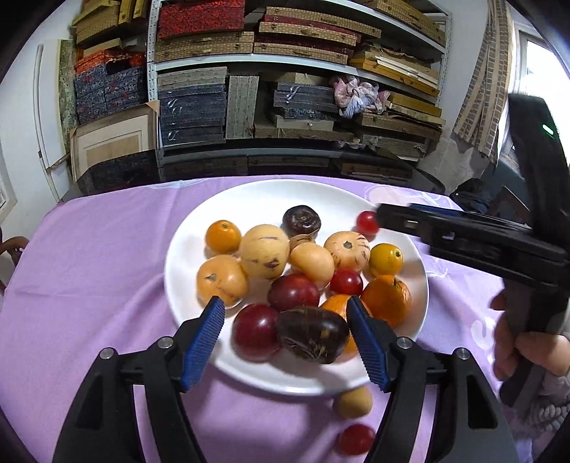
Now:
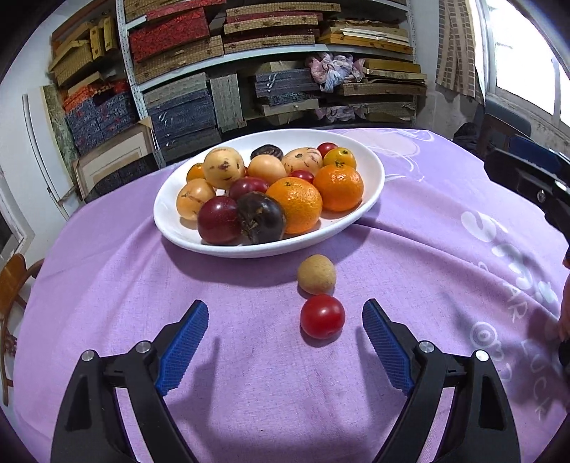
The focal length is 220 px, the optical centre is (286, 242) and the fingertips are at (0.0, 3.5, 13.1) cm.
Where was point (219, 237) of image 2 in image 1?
[254, 355]
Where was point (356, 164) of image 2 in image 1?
[403, 267]
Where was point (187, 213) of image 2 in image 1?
[206, 296]
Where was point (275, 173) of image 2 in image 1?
[324, 273]
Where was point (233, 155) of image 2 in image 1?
[283, 246]
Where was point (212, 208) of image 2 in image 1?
[256, 322]
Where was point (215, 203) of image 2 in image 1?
[260, 315]
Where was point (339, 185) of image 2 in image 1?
[393, 307]
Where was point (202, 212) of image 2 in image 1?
[241, 324]
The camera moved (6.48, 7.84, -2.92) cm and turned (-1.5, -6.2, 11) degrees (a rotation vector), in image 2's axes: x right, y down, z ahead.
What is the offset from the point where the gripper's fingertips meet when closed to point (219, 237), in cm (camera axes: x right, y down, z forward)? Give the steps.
In image 1: (254, 355)
Lens distortion: too large to triangulate
Depth ≈ 16.9 cm
Right of the camera ≈ -5.3 cm
Down from the camera ≈ -0.4 cm
From the fingertips = (right, down, depth) - fingertips = (-5.3, -0.4, 16.9) - (0.0, 3.5, 13.1) = (-5.3, -3.9, 3.8) cm
Would the fingertips close on that exact spot? no
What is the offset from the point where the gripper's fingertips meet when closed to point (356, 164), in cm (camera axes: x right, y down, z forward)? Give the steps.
In image 1: (403, 267)
Lens distortion: too large to triangulate
Depth ≈ 22.0 cm
Right of the camera ≈ 7.6 cm
Down from the camera ≈ -8.6 cm
From the fingertips = (right, down, depth) - fingertips = (7.6, -8.6, 22.0) - (0.0, 3.5, 13.1) = (7.6, -12.1, 8.9) cm
Would the fingertips close on that exact spot? no
